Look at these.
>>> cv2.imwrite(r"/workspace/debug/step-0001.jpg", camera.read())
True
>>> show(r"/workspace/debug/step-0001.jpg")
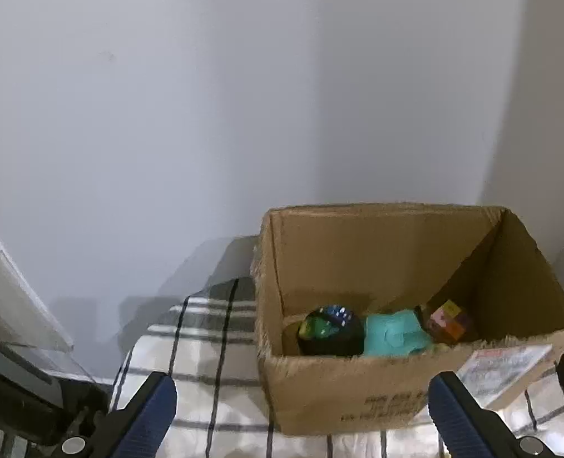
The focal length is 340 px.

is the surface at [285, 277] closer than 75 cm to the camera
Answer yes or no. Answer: Yes
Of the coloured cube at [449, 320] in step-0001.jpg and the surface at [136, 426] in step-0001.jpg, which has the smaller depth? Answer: The surface at [136, 426] in step-0001.jpg
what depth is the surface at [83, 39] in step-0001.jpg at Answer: Approx. 23.0 cm
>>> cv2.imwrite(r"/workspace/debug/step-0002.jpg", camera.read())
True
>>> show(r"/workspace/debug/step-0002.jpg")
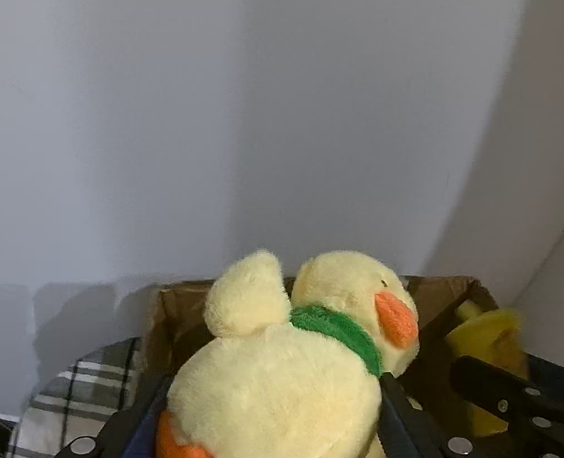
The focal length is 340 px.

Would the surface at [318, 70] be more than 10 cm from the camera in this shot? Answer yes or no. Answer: Yes
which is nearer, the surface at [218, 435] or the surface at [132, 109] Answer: The surface at [218, 435]
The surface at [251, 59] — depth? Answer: Approx. 18.8 cm
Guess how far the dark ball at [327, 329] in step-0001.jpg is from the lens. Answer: Approx. 28.6 cm
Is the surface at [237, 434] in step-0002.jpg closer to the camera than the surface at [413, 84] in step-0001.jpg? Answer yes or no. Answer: Yes
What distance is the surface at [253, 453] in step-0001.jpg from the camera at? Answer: Approx. 25.9 cm
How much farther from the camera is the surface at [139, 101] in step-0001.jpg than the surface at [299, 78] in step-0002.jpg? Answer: 7.9 cm
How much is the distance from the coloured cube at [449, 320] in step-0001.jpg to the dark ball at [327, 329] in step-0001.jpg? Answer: Approx. 14.0 cm
